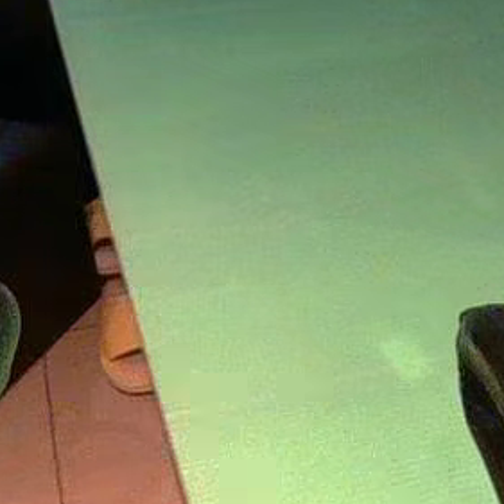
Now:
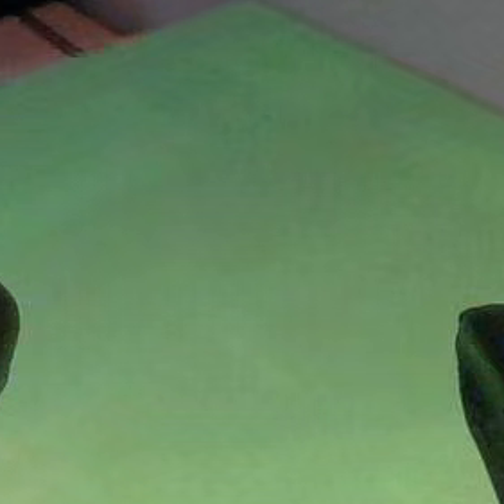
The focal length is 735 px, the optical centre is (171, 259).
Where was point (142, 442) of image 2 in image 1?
[361, 213]
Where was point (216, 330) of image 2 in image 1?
[439, 159]
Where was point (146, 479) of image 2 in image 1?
[359, 236]
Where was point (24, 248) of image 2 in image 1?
[285, 77]
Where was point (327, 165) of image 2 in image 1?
out of view
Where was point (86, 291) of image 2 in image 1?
[333, 113]
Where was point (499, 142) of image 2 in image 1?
out of view
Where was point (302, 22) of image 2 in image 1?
out of view
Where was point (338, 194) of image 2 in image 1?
out of view
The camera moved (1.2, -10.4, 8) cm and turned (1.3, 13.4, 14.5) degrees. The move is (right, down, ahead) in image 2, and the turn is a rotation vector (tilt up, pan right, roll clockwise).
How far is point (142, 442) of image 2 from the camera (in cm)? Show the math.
In image 1: (361, 213)
Lens distortion: small
Without the rotation = (361, 213) rotated by (-1.3, -13.4, -14.5) degrees = (172, 207)
Disparity in y = 207 - 442 = -235 px
Pixels from centre = 207 - 259 = -52 px
Depth = (focal length * move down - pixels from centre * move ahead) / disparity = (735 * (-10.4) - (-52) * 8) / (-235) = (-7644 - (-416)) / (-235) = -7228 / (-235) = 30.8 cm
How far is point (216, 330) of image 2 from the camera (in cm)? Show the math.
In image 1: (439, 159)
Lens distortion: small
Without the rotation = (439, 159) rotated by (-1.3, -13.4, -14.5) degrees = (229, 141)
Disparity in y = 141 - 330 = -189 px
Pixels from centre = 141 - 259 = -118 px
Depth = (focal length * move down - pixels from centre * move ahead) / disparity = (735 * (-10.4) - (-118) * 8) / (-189) = (-7644 - (-944)) / (-189) = -6700 / (-189) = 35.4 cm
